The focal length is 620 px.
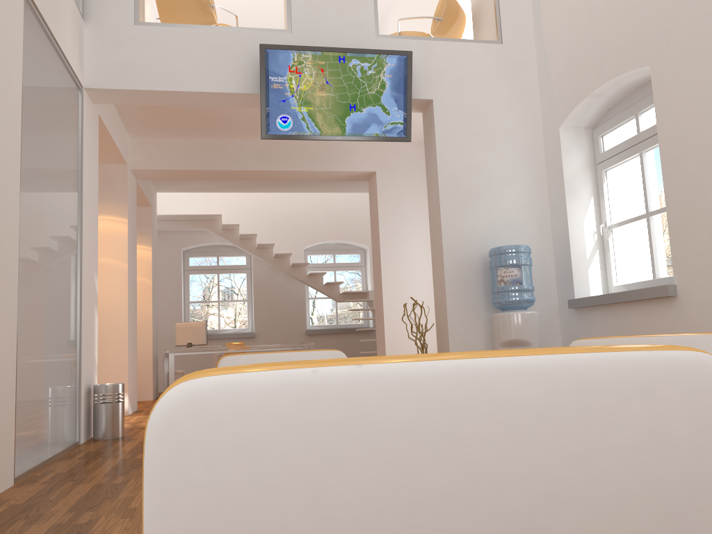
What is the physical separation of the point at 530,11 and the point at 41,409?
18.6ft

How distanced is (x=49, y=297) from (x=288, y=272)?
277 inches

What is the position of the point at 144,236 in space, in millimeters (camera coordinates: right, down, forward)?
(-3282, -470, 9591)

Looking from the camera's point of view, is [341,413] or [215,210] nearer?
[341,413]

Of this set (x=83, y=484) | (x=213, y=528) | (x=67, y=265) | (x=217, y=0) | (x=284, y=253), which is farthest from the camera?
(x=284, y=253)

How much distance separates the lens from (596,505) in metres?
0.90

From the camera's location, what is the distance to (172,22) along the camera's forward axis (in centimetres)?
557

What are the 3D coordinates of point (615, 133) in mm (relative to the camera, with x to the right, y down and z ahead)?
(2495, -1286, 5924)

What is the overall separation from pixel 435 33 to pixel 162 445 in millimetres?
5899

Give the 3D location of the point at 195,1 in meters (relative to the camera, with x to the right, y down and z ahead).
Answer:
(-1.46, -2.43, 5.63)

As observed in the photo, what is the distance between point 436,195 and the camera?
5.90 meters

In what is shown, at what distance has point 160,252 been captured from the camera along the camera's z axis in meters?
11.5

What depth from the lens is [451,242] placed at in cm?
578

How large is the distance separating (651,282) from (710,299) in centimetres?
105

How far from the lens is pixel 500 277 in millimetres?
5454

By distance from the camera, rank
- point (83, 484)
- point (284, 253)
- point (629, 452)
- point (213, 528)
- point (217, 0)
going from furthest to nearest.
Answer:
point (284, 253)
point (217, 0)
point (83, 484)
point (629, 452)
point (213, 528)

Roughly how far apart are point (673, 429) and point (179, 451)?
728 mm

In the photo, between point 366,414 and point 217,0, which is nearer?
point 366,414

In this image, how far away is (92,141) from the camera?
559cm

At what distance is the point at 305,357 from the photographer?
168 inches

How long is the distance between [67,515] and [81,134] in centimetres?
352

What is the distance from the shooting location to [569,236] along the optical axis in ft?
18.6
